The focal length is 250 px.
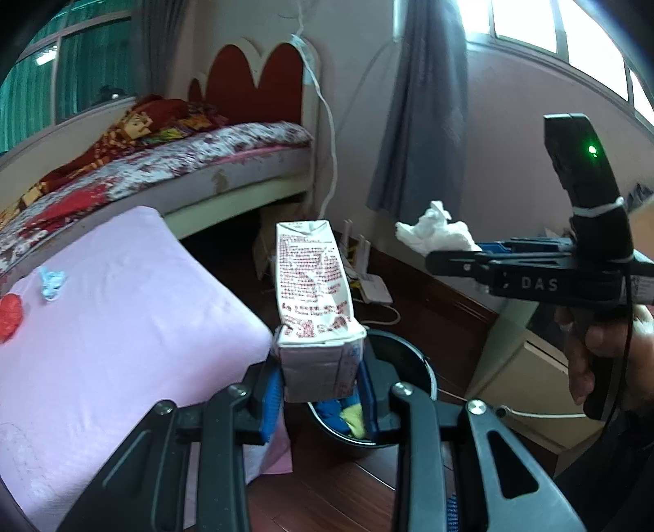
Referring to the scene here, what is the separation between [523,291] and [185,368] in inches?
10.05

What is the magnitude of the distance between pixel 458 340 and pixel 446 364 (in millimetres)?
126

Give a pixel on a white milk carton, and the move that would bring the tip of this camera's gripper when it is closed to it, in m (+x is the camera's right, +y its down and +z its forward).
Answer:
(313,295), offset (-0.002, -0.028, -0.017)

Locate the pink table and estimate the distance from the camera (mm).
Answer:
[123, 327], 219 mm

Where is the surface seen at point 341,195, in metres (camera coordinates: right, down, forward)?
(0.097, -0.360, 1.030)

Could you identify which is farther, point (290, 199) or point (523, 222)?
point (290, 199)

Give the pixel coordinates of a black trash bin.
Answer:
(403, 368)

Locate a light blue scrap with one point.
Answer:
(51, 282)

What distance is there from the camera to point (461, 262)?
151 mm

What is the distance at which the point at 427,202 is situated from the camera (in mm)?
618

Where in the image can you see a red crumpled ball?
[10, 315]

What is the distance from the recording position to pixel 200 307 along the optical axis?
24.8 cm

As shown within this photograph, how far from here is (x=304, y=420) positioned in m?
0.560

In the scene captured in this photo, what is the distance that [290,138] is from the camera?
0.840 m

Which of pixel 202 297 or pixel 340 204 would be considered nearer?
pixel 202 297

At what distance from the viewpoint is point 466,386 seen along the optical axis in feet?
2.056

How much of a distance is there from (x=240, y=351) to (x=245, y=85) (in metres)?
1.382

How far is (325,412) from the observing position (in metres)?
0.479

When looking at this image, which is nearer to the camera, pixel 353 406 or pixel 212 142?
pixel 353 406

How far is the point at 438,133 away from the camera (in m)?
0.509

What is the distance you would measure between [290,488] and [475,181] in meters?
0.985

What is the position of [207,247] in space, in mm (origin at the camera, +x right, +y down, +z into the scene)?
(-556, -157, 1152)
